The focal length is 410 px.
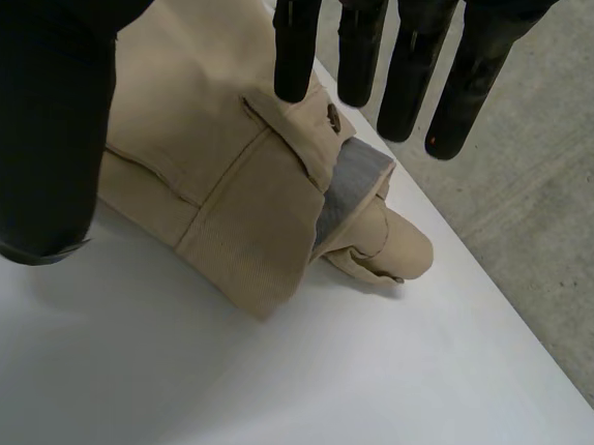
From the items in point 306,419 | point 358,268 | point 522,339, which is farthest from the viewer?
point 522,339

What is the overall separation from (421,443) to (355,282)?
0.271ft

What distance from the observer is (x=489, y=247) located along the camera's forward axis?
502 mm

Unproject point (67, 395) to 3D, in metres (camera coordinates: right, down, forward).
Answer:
(-0.053, 0.040, 0.092)

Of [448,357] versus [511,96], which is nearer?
[448,357]

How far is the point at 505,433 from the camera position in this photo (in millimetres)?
232

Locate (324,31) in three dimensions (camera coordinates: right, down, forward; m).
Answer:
(0.048, -0.337, 0.718)

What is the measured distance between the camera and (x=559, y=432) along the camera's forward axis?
0.296 m

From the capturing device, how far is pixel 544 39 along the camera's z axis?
49.1cm

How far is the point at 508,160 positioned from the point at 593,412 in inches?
11.05

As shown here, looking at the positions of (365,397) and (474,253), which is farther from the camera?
(474,253)

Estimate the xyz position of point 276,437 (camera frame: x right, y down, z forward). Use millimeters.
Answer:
(-6, 65, 123)

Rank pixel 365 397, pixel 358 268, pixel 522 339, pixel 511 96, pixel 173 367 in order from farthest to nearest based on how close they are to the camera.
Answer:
1. pixel 511 96
2. pixel 522 339
3. pixel 358 268
4. pixel 365 397
5. pixel 173 367

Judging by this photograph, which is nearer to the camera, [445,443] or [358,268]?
[445,443]

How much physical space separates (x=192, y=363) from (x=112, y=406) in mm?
27

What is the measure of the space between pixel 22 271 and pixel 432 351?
207 millimetres

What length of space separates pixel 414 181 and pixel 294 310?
1.454 feet

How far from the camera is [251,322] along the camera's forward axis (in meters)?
0.149

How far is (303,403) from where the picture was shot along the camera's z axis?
140 millimetres

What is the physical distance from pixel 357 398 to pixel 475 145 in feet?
1.485

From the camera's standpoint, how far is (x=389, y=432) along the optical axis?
16.1 cm

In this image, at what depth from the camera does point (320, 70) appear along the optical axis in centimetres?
65.9

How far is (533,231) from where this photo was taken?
47.4cm
